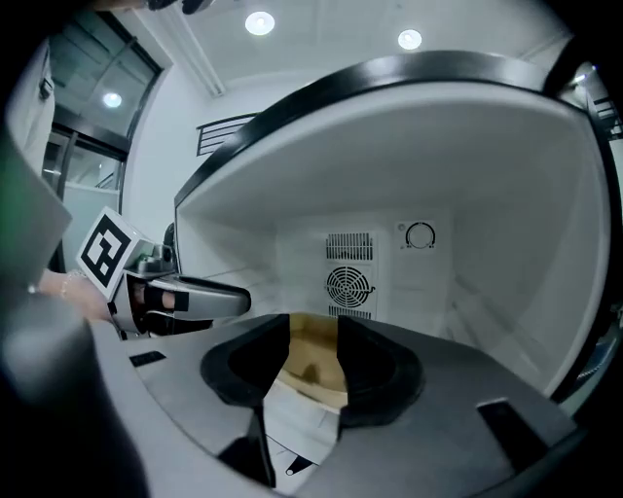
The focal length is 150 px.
gripper opening for the fan grille at column 351, row 285: 3.4 in
the fan grille at column 351, row 285 camera distance: 10.0 in
